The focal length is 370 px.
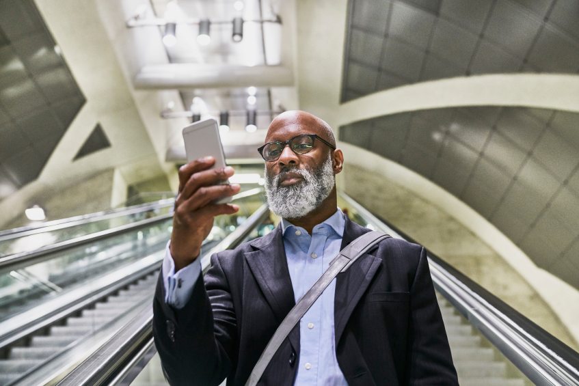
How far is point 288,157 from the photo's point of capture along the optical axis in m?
1.53

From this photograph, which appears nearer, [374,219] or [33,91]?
[374,219]

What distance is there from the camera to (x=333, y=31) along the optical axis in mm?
9148

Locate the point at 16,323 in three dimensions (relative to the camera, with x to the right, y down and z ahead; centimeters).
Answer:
(-244, 117, 327)

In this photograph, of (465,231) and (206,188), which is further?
(465,231)

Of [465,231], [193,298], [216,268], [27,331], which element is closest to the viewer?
[193,298]

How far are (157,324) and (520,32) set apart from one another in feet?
23.3

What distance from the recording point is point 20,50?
821cm

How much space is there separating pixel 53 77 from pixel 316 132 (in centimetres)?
1024

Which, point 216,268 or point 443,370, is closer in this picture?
point 443,370

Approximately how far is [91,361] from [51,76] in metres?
10.1

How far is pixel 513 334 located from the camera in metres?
2.05

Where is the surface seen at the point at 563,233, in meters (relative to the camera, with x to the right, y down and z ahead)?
(5.01, 0.74, 6.70)

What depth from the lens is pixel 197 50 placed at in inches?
510

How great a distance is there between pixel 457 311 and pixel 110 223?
220 inches

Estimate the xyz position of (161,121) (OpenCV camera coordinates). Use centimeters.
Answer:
(-500, -278, 1434)

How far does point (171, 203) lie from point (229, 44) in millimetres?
6748

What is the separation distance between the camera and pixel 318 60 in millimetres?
10375

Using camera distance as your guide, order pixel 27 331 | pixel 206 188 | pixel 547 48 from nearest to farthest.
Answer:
1. pixel 206 188
2. pixel 27 331
3. pixel 547 48

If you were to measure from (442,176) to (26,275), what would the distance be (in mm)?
10715

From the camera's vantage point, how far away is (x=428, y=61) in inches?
324

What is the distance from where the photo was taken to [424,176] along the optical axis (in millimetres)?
12320

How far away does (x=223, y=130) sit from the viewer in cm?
1311
